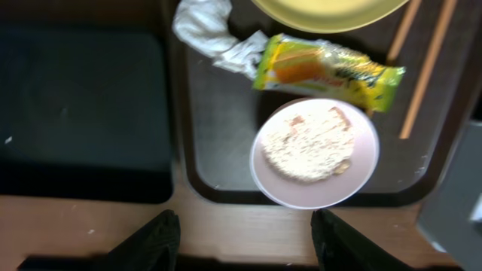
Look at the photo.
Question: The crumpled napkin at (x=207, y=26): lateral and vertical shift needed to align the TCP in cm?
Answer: Shift 3.0 cm left and 6.4 cm up.

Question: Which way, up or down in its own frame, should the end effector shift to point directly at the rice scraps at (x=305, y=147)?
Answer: It's down.

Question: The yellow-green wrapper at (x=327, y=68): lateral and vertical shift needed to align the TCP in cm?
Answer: Shift 8.3 cm right and 2.6 cm up.

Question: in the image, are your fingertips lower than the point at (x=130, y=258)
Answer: No.

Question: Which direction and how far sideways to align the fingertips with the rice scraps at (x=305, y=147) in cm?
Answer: Roughly 6.9 cm right.

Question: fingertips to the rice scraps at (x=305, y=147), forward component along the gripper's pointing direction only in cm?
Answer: 16.4 cm more.

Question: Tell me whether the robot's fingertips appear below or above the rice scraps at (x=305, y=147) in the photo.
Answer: The robot's fingertips appear below the rice scraps at (x=305, y=147) in the photo.

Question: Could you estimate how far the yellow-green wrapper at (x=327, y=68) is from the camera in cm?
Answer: It's about 23.7 cm away.

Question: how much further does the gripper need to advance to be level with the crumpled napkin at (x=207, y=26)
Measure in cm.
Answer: About 16.1 cm, forward only.

